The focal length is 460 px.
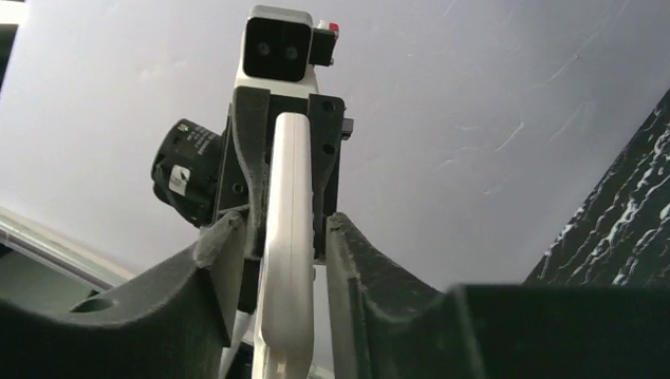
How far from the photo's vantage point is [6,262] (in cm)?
320.7

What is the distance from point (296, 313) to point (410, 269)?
699 mm

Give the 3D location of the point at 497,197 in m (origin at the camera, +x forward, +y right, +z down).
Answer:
(0.758, 0.260, 0.013)

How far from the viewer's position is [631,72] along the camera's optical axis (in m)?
0.681

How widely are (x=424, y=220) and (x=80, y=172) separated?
611mm

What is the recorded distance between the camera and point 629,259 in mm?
589

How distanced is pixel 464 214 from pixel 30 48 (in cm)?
78.0

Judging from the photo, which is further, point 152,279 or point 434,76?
point 434,76

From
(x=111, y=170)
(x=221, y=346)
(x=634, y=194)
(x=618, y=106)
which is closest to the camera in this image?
(x=221, y=346)

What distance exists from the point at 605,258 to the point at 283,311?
617 mm

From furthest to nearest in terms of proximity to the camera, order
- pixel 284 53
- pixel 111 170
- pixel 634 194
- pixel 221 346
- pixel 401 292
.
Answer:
pixel 111 170
pixel 634 194
pixel 284 53
pixel 221 346
pixel 401 292

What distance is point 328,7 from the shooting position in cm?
67.8

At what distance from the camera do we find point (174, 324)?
7.7 cm

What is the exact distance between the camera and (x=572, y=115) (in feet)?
2.322

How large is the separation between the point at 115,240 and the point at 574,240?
0.776 metres

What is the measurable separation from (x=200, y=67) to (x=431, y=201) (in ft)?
1.432

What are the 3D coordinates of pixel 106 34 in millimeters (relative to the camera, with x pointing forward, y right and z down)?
(711, -374, -253)

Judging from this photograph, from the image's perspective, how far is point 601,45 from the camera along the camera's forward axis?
67.3 cm

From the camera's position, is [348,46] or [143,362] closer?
[143,362]

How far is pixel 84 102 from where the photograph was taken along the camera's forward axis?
751 mm

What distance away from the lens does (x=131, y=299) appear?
0.076 m

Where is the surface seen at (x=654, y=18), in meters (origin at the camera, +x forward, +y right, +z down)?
(0.657, 0.448, -0.241)

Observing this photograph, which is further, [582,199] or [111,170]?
[111,170]
